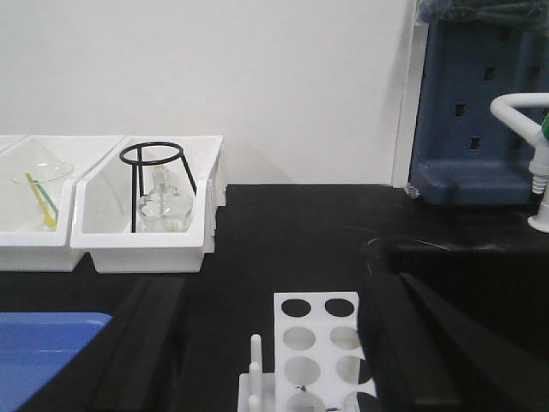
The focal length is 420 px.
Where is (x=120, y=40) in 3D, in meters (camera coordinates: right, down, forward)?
(-0.244, -0.241, 0.672)

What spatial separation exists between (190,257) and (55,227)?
23.0cm

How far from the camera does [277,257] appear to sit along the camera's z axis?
1.824 ft

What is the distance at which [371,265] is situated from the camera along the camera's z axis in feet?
1.76

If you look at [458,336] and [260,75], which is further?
[260,75]

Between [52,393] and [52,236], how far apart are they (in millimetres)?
478

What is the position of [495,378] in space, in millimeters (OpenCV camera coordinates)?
(35, 30, 67)

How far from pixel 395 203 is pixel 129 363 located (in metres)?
0.65

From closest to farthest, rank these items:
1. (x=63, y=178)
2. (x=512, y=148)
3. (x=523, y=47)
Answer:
(x=63, y=178) < (x=523, y=47) < (x=512, y=148)

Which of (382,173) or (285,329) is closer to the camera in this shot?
(285,329)

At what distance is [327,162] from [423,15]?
0.28m

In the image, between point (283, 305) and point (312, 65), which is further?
point (312, 65)

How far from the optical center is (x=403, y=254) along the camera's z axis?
56.7 cm

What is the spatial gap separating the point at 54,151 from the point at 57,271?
0.773 ft

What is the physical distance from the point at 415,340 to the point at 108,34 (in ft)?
2.33

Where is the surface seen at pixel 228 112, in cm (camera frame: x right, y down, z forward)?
(-7.7, -13.7, 71.5)

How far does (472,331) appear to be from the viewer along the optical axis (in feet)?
0.27

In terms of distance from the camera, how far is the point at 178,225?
1.936ft

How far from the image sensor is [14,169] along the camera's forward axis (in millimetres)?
614

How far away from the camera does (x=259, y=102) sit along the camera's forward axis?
706mm

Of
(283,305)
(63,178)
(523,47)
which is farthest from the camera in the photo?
(523,47)

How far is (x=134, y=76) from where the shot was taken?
2.282 ft

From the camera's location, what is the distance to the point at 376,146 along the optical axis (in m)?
0.73
